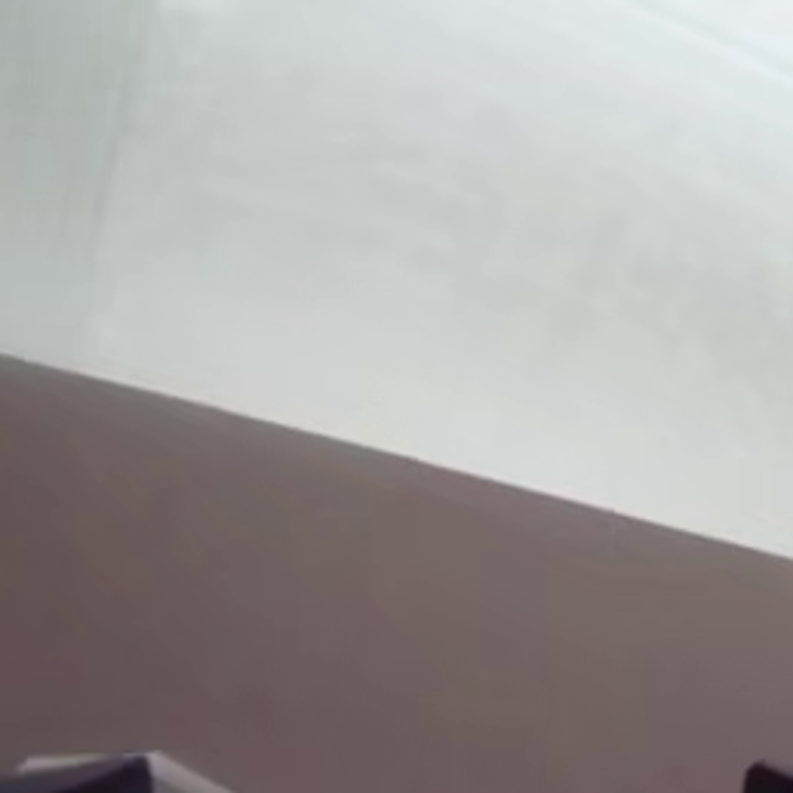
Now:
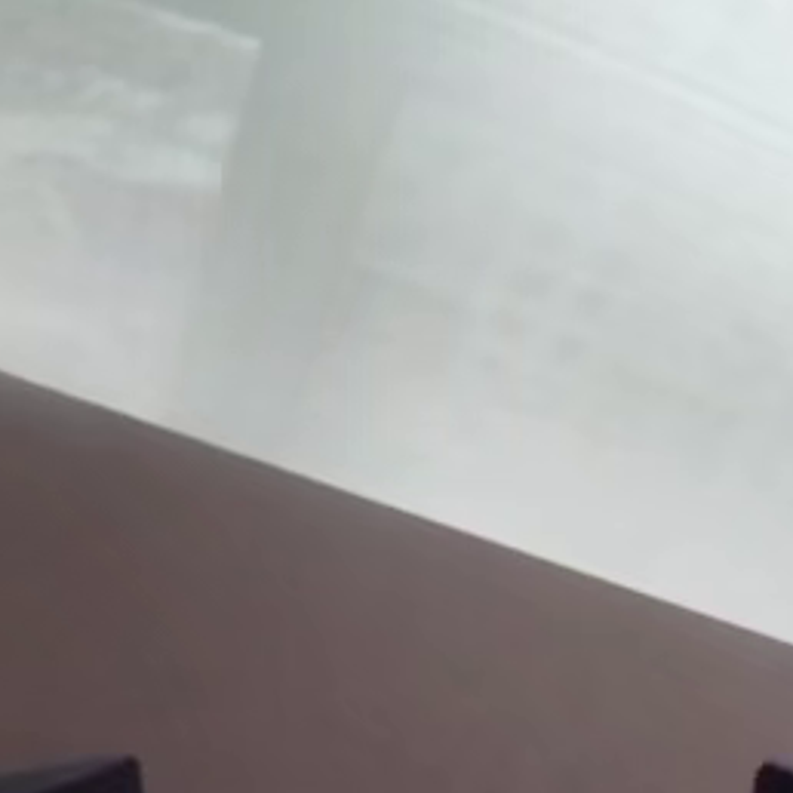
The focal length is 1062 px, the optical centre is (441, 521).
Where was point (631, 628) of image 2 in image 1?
[411, 499]
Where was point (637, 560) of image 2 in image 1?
[440, 436]
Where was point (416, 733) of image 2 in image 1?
[160, 627]
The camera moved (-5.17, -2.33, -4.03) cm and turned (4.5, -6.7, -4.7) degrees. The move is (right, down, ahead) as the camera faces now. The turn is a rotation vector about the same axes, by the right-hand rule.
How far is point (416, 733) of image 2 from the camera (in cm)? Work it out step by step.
Same point in image 1: (160, 627)
Lens distortion: too large to triangulate
Estimated depth: about 41.7 cm
